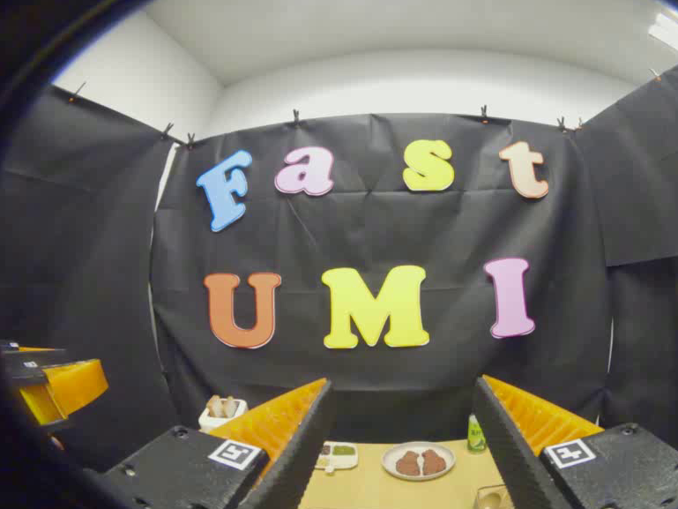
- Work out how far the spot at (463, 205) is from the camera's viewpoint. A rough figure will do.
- Around 957 mm.
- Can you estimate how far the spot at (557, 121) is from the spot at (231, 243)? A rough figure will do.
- They're about 1715 mm apart.
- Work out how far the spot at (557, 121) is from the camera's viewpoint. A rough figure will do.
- Around 1005 mm.
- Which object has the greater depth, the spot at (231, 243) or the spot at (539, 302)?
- the spot at (231, 243)
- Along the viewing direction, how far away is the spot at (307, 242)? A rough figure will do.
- Maybe 1009 mm.
